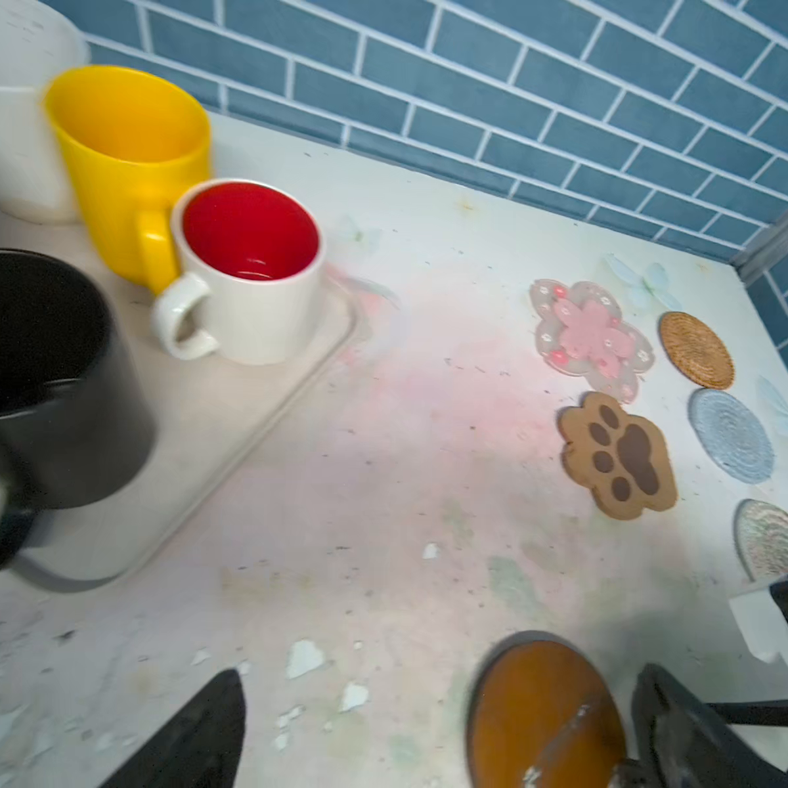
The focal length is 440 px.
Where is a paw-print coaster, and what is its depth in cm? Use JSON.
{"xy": [617, 461], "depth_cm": 40.2}
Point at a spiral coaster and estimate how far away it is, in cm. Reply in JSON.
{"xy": [691, 343], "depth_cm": 54.3}
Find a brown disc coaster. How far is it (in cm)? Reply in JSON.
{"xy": [542, 723], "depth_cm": 28.2}
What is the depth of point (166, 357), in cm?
29.1
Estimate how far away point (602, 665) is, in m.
0.32
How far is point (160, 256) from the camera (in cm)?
25.3
